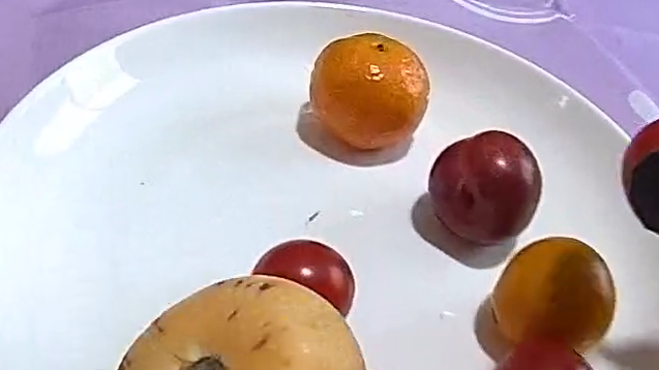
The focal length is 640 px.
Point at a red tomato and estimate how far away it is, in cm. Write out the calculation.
Pixel: (311, 265)
Opposite edges: (270, 250), (354, 288)
Apparent span = sqrt((354 - 270)**2 + (288 - 250)**2) = 92 px
True span ~ 2.7 cm
Distance = focal length * true span / apparent span = 640 * 2.7 / 92 = 18.8 cm
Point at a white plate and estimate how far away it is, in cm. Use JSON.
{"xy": [150, 172], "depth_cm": 24.0}
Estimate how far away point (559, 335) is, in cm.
16.9
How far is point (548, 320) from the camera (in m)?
0.170
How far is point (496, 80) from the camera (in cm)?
26.4
